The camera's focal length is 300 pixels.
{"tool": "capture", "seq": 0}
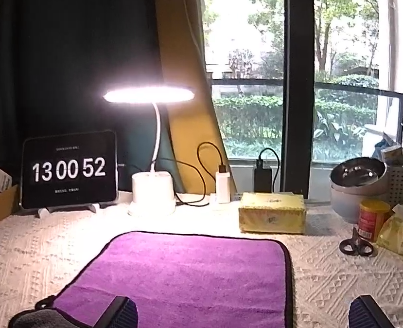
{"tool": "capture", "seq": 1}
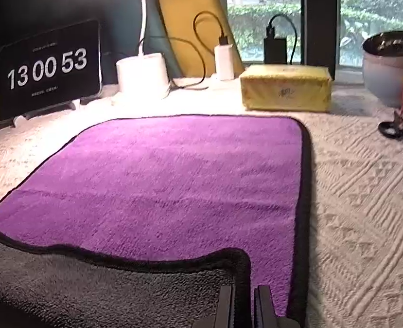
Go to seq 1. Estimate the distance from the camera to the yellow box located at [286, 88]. 14.7 inches
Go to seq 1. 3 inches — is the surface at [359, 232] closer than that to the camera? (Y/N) N
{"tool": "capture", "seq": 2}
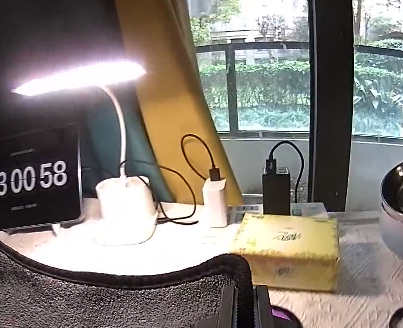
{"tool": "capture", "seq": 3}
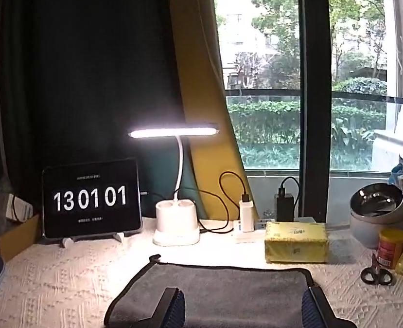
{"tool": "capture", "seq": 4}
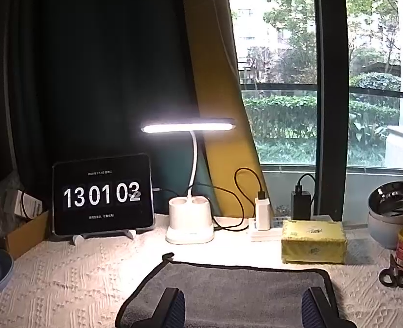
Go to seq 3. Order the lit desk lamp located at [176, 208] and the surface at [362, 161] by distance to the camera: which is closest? the lit desk lamp located at [176, 208]
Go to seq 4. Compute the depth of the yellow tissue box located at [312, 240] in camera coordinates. 19.1 inches
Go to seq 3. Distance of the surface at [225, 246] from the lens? 24.3 inches
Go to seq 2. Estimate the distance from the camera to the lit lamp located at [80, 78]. 12.0 inches
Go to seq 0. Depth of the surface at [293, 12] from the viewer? 26.7 inches
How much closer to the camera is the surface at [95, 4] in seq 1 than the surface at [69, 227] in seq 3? 4.4 inches
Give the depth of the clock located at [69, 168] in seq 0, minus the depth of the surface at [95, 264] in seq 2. 11.3 inches
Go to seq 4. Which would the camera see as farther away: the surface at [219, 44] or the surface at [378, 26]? the surface at [378, 26]
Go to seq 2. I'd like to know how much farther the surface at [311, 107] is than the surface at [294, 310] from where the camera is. 10.3 inches
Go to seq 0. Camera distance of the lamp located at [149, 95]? 20.5 inches
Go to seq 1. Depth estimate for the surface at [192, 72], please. 22.9 inches
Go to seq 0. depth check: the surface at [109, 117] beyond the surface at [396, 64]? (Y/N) N
